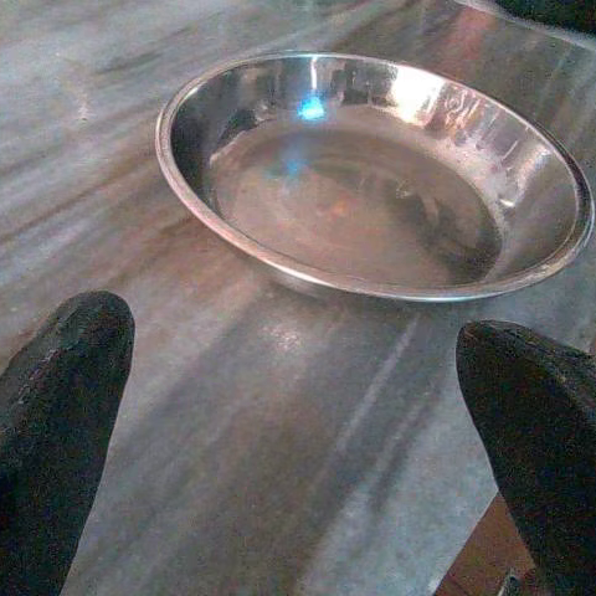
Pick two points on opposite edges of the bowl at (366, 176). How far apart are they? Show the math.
Actual size ≈ 15.4 cm
Endpoints: (157, 154), (591, 200)
Apparent size = √((591 − 157)² + (200 − 154)²) = 436 px
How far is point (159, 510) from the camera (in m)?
0.116
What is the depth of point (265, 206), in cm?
19.4
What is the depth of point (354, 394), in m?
0.143
